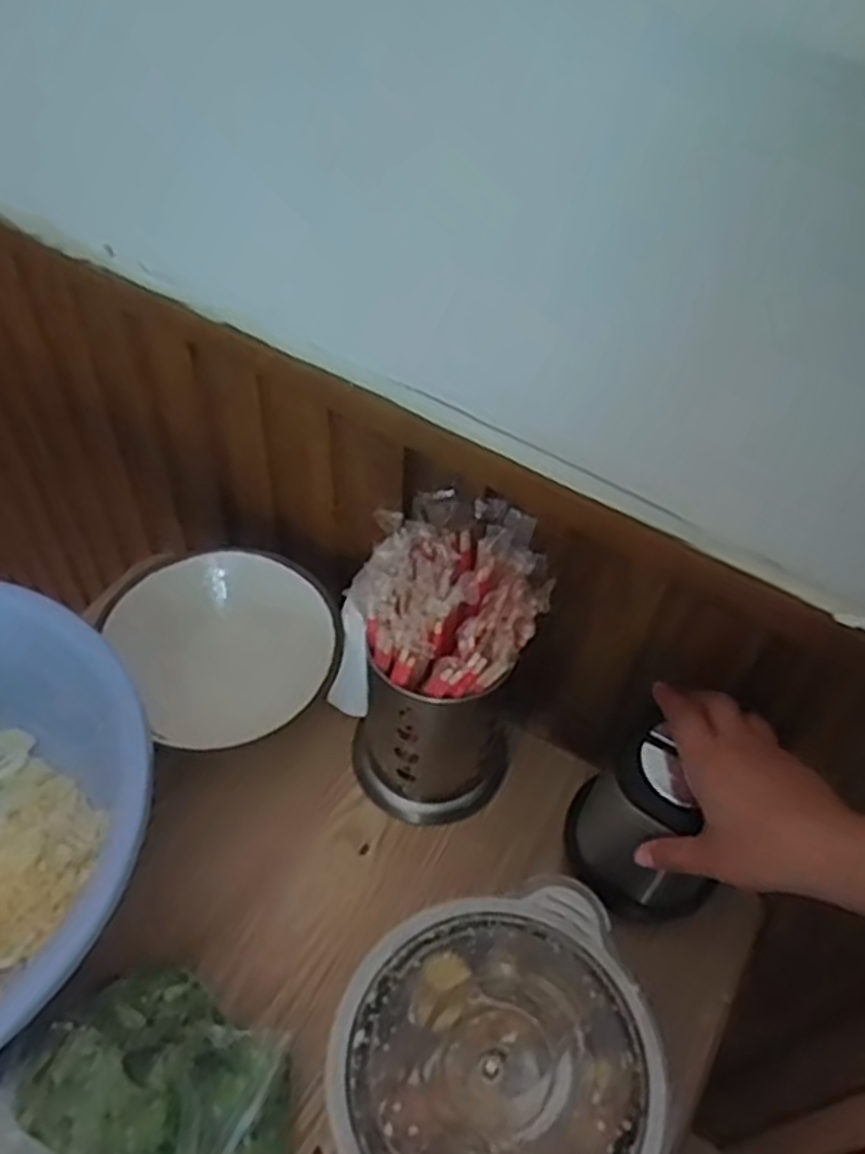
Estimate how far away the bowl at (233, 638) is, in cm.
68.4
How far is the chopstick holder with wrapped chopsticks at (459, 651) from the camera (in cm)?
60.7
